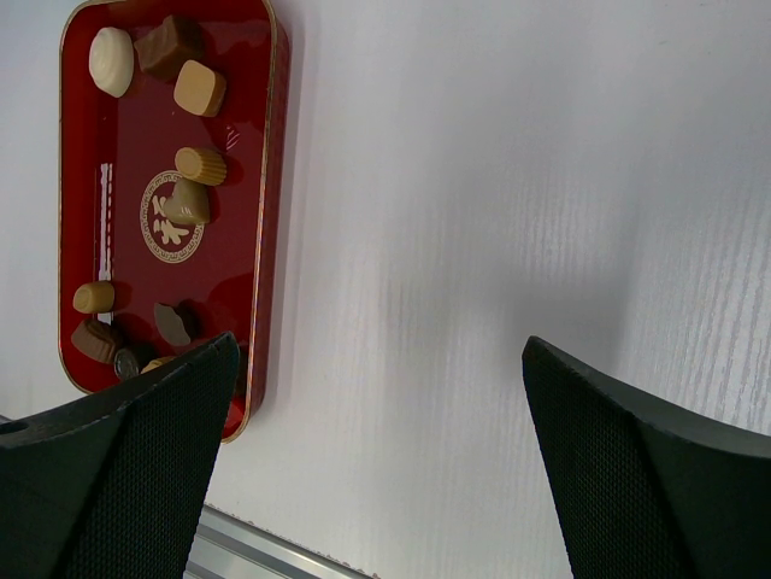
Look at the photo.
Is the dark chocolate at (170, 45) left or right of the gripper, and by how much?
4.5 inches to the left
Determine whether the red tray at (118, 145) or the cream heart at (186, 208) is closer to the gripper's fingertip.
the cream heart
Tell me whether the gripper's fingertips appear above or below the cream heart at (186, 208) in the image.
below
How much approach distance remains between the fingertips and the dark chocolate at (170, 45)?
about 7.0 inches
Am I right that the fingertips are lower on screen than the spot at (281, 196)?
yes
